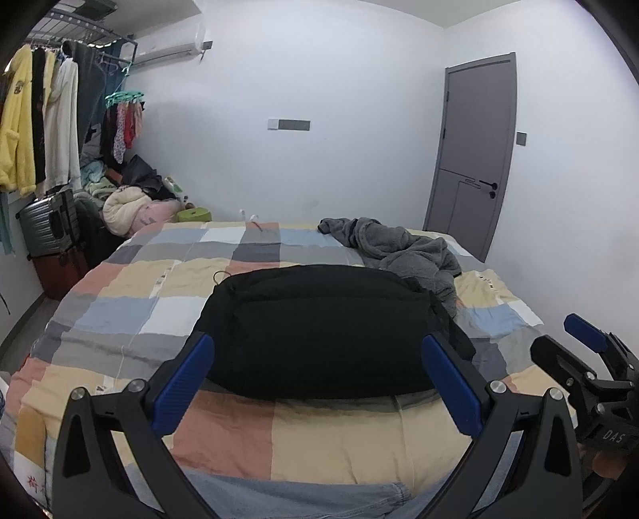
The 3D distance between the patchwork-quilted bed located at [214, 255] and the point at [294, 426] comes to 69.0cm.
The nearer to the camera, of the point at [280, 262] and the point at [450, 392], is the point at [450, 392].
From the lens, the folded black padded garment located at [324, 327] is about 37.7cm away.
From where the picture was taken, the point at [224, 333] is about 36.8cm away.
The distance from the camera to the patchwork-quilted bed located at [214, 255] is 87.0cm.
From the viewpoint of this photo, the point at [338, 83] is 162.0cm away.
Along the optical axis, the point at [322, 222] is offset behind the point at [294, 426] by 81.1cm.
